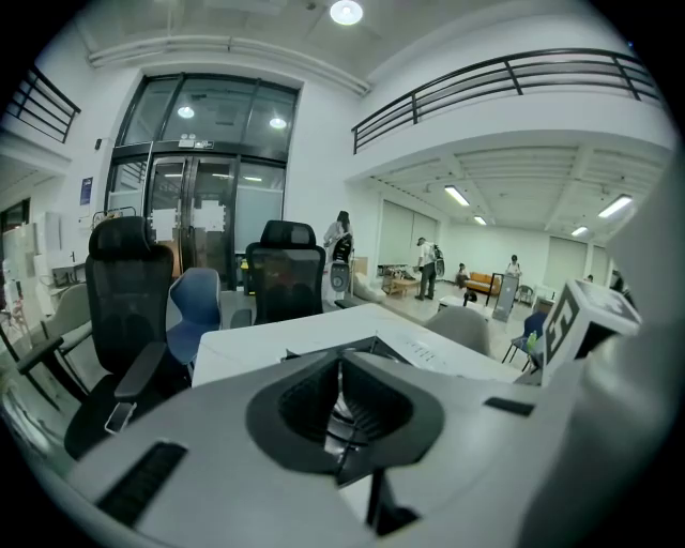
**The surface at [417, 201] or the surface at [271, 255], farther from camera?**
the surface at [417, 201]

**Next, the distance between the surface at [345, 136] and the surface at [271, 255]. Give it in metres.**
3.5 m

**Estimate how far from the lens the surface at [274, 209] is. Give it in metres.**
2.8 m

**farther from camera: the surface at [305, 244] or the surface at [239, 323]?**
the surface at [305, 244]

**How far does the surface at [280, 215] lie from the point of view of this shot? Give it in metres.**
2.9 m

